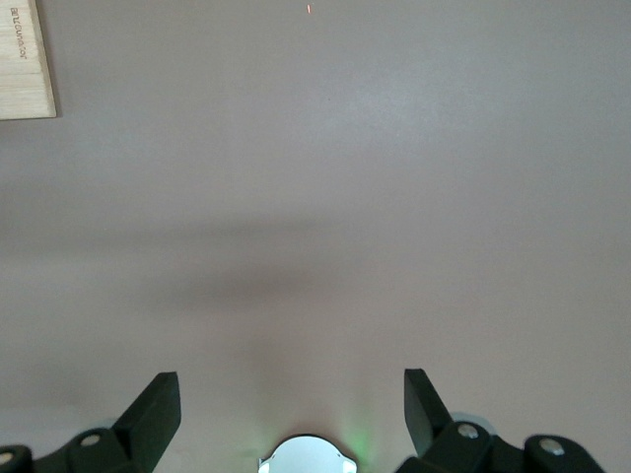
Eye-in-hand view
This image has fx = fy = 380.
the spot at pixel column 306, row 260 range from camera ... 650 mm.
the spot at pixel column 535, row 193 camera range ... 612 mm.
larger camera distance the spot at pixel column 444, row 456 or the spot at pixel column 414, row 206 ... The spot at pixel column 414, row 206.
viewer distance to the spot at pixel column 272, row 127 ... 606 mm.
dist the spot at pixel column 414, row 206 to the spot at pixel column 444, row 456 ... 555 mm.
